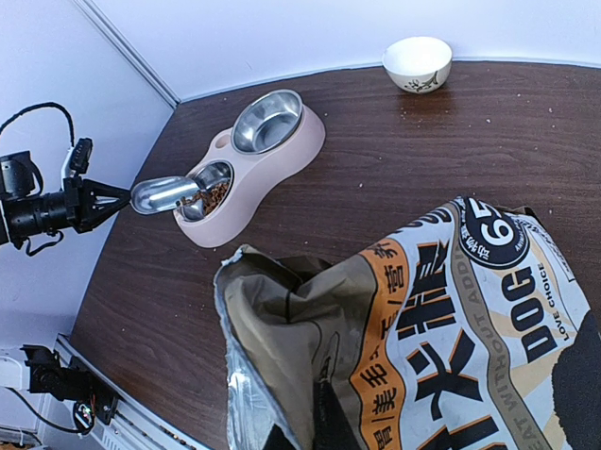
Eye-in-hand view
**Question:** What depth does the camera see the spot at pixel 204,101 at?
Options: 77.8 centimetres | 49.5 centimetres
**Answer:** 77.8 centimetres

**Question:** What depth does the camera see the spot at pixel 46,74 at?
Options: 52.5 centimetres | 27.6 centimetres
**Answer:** 52.5 centimetres

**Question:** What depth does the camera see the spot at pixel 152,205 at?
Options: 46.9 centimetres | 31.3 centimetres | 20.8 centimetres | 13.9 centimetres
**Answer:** 46.9 centimetres

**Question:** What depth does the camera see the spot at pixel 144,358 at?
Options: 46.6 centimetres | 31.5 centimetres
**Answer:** 46.6 centimetres

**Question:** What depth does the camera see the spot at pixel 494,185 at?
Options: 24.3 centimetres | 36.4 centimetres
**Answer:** 36.4 centimetres

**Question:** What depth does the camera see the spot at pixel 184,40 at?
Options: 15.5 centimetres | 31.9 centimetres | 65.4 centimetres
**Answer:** 65.4 centimetres

